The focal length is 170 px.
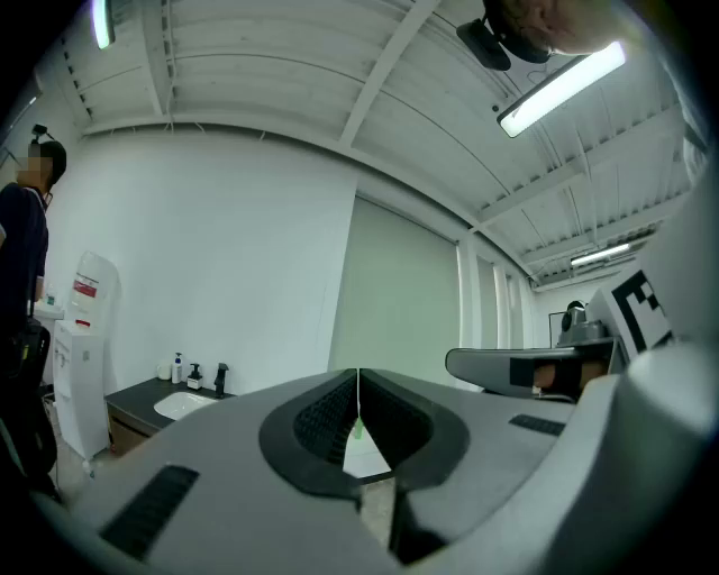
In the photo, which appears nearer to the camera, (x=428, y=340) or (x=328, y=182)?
(x=328, y=182)

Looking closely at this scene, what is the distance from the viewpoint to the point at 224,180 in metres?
0.962

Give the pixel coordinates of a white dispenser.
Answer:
(84, 336)

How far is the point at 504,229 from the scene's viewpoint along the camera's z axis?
6.714ft

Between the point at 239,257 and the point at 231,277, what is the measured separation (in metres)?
0.137

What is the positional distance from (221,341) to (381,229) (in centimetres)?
159.5

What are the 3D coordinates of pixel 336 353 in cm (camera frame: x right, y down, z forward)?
(-16.3, 48.4, 118.6)

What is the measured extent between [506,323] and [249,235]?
3311 millimetres

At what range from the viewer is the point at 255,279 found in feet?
3.097

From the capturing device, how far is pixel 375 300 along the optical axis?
1.424m

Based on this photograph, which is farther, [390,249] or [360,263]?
[390,249]

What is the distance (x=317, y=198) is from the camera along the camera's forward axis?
1.238 meters

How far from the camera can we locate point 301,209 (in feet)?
3.823

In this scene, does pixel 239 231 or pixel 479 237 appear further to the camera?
pixel 479 237

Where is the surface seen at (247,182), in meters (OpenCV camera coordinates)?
(-0.847, -0.801, 1.036)

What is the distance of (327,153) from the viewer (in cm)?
139.9

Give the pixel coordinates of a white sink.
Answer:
(181, 403)

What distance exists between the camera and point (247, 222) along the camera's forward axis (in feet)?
3.240

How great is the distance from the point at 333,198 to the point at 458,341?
6.545ft
